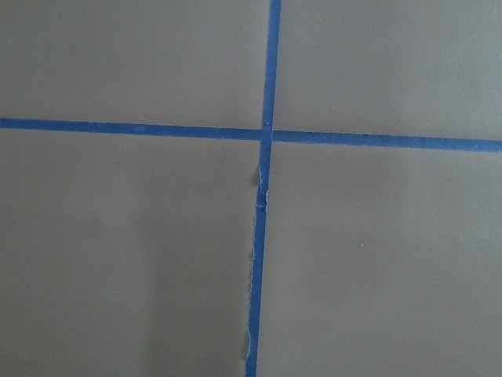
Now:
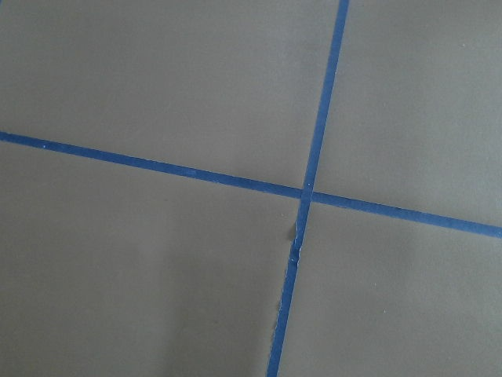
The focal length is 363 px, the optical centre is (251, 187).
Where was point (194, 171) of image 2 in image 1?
[142, 127]
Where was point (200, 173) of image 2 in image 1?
[149, 128]
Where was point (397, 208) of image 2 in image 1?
[364, 135]
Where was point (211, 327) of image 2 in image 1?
[185, 286]
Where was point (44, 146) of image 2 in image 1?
out of view
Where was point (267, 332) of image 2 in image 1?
[244, 283]
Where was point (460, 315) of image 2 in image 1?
[440, 237]
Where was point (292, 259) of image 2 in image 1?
[259, 205]
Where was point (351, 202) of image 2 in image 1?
[315, 135]
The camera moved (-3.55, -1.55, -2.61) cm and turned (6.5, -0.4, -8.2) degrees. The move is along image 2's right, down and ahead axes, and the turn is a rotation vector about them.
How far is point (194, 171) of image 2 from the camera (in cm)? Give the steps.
In image 1: (142, 127)
Lens distortion: small
With the camera's turn undone = (142, 127) rotated by (-6.5, 0.4, 8.2) degrees = (153, 154)
Shift in x = 153 - 194 = -41 px
Pixels from centre = 153 - 251 = -98 px
Depth = (focal length * move right - pixels from centre * move ahead) / shift = (363 * (-3.55) - (-98) * (-2.61)) / (-41) = (-1288.65 - 255.78) / (-41) = -1544.43 / (-41) = 37.7 cm
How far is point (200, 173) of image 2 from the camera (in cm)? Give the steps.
In image 1: (149, 128)
Lens distortion: small
With the camera's turn undone = (149, 128) rotated by (-6.5, 0.4, 8.2) degrees = (160, 156)
Shift in x = 160 - 200 = -40 px
Pixels from centre = 160 - 251 = -91 px
Depth = (focal length * move right - pixels from centre * move ahead) / shift = (363 * (-3.55) - (-91) * (-2.61)) / (-40) = (-1288.65 - 237.51) / (-40) = -1526.16 / (-40) = 38.2 cm
